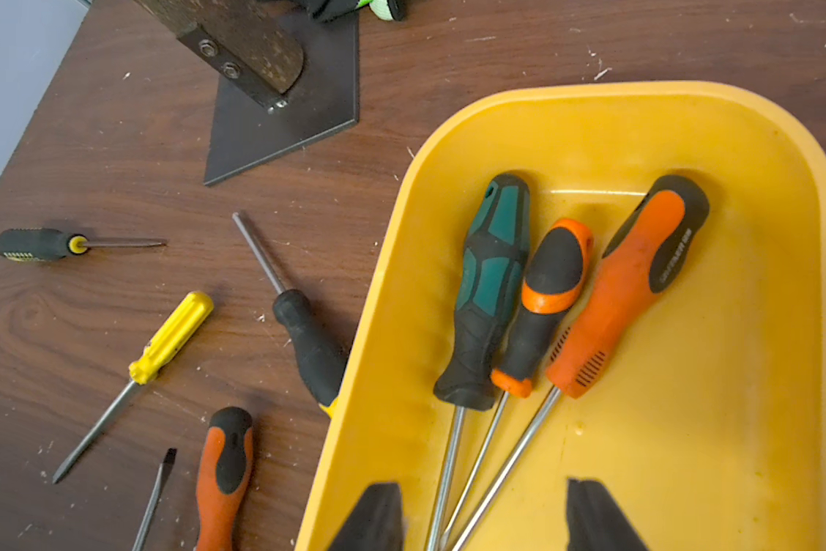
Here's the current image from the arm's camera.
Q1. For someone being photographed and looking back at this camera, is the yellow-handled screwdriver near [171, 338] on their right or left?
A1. right

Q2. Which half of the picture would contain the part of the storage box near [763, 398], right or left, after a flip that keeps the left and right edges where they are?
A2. right

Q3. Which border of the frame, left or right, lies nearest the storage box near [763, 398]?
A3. right

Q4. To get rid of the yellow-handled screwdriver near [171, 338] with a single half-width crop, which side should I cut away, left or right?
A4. left

